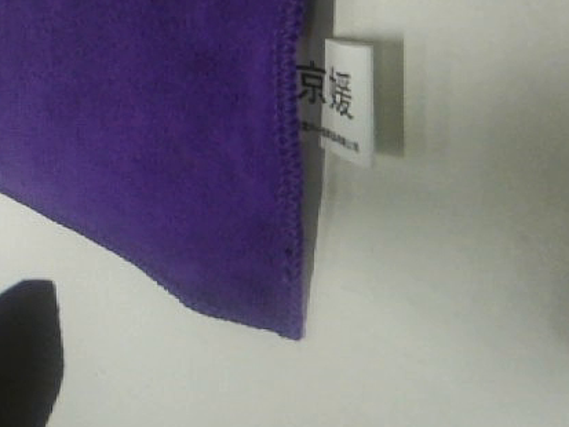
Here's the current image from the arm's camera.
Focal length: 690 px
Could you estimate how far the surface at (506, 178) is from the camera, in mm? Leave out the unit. 120
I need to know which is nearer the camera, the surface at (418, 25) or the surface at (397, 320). surface at (418, 25)
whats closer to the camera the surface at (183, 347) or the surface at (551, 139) surface at (551, 139)
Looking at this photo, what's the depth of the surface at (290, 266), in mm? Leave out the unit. 157
